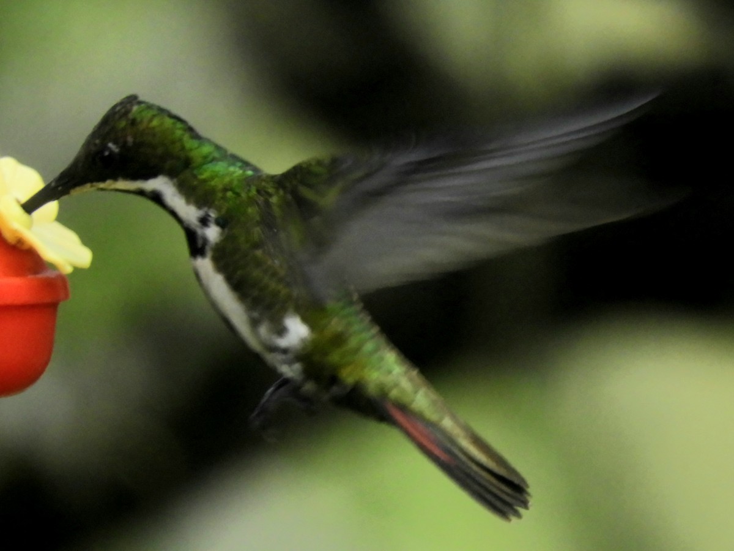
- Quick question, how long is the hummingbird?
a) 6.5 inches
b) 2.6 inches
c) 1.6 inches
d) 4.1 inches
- d
